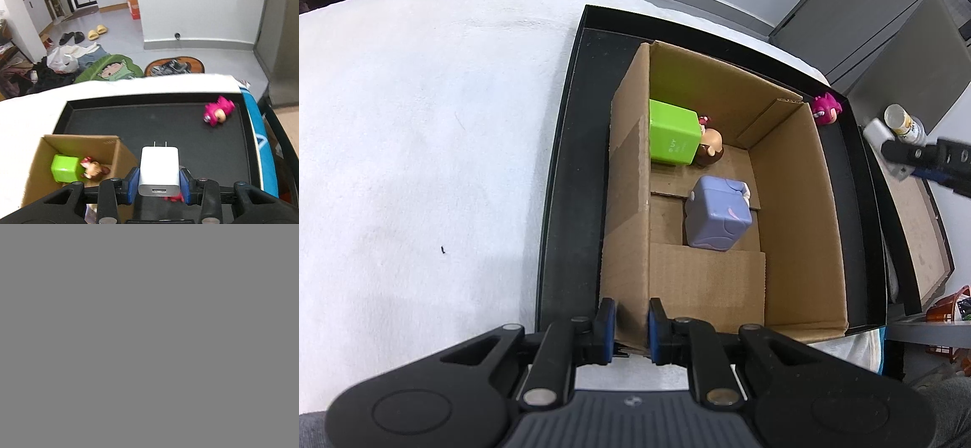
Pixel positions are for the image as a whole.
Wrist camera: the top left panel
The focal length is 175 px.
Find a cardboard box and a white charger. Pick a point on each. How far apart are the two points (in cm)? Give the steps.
Cardboard box: pixel (37, 162), depth ≈ 24.3 cm
White charger: pixel (159, 170), depth ≈ 13.1 cm
Offset in the image plane ≈ 21.4 cm
Depth offset = 24.3 - 13.1 = 11.2 cm
Straight-line distance = sqrt(offset in the image plane^2 + depth offset^2) = sqrt(21.4^2 + 11.2^2) = 24.2 cm
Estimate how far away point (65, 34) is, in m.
1.592
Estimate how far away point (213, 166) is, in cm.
30.4
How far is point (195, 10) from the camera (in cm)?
103.7
